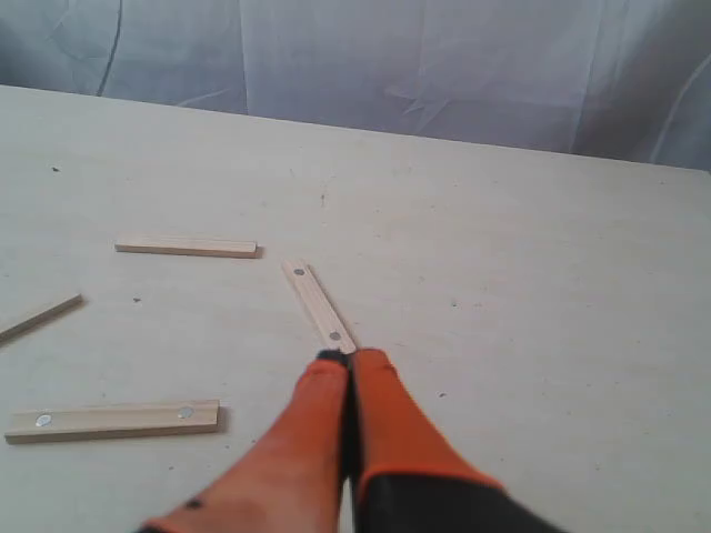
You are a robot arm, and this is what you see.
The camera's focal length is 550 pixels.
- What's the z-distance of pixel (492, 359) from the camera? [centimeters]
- roughly 37.8 centimeters
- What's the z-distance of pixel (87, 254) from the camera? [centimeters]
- roughly 44.1 centimeters
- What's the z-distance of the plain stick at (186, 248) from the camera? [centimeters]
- roughly 44.7 centimeters
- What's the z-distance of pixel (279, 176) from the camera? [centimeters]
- roughly 57.5 centimeters
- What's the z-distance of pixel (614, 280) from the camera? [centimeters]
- roughly 46.3 centimeters
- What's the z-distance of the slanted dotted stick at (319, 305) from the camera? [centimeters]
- roughly 40.6 centimeters
